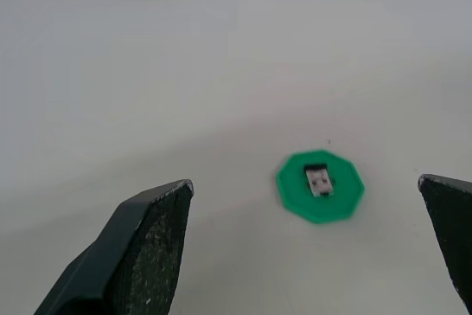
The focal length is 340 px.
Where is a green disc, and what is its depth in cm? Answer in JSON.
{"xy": [335, 206], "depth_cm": 18.2}
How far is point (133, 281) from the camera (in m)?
0.062
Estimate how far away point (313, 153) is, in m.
0.205
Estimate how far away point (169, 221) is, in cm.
8.1
